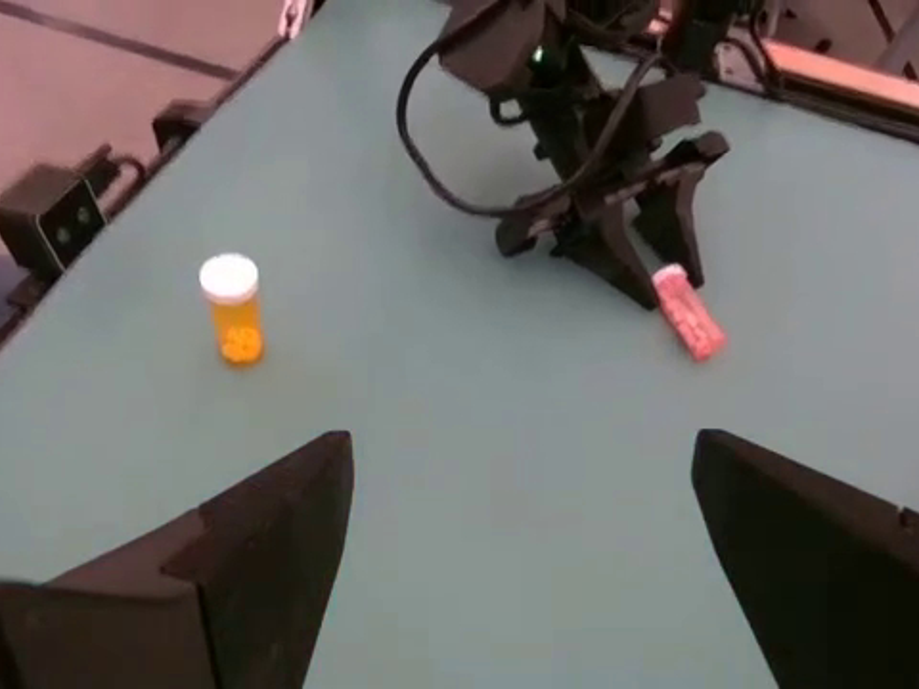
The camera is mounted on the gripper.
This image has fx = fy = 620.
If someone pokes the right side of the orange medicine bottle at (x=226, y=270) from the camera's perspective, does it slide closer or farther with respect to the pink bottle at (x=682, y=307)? farther
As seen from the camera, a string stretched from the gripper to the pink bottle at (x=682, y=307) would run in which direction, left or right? right
